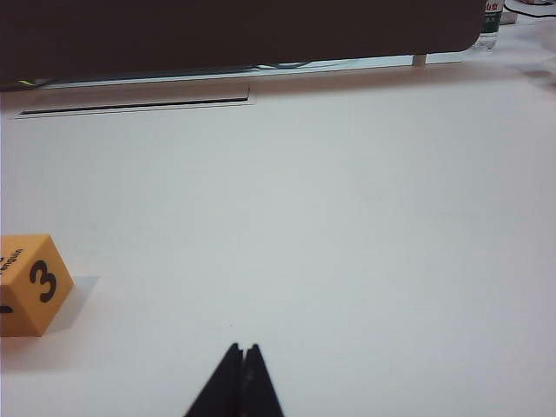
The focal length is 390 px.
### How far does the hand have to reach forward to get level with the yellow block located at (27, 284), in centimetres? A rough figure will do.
13 cm along the approach axis.

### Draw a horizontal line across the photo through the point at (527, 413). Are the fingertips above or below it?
The fingertips appear above the point at (527, 413) in the photo.

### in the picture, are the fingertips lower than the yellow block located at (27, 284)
Yes.

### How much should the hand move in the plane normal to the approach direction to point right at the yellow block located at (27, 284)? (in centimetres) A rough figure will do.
It's 16 cm to the left and 9 cm down.

